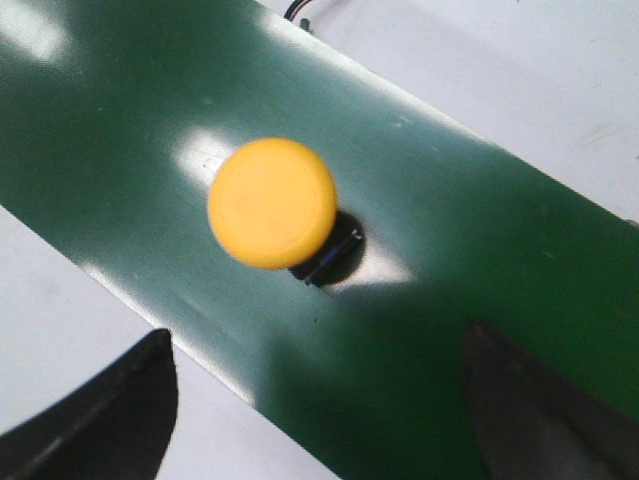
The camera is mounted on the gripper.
How far left/right must the TCP travel to sit in line with the yellow button? Tell me briefly. Answer: Probably 16 mm to the left.
In the wrist camera's image, what's the vertical gap between the yellow button and the gripper's pointing direction? Tell me briefly. Answer: Should be 31 mm up.
Project the fingertip-to-yellow button vector onto the approach axis: how long is it? Tell me briefly. Answer: 32 mm more.
